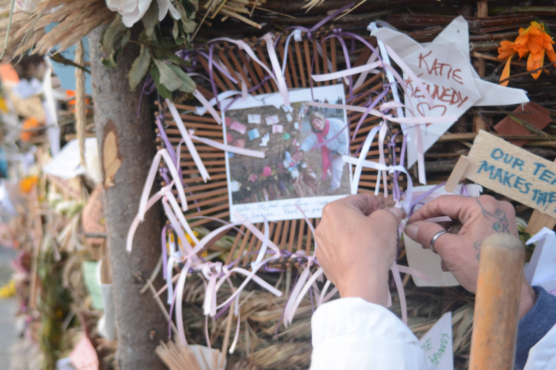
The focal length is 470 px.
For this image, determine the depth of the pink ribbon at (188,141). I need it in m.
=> 0.578 meters.
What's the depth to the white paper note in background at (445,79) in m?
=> 0.539 meters.
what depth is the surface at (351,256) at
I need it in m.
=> 0.433 meters.
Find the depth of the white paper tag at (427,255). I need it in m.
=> 0.558 meters.
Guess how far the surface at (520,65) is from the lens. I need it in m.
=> 0.540 meters.
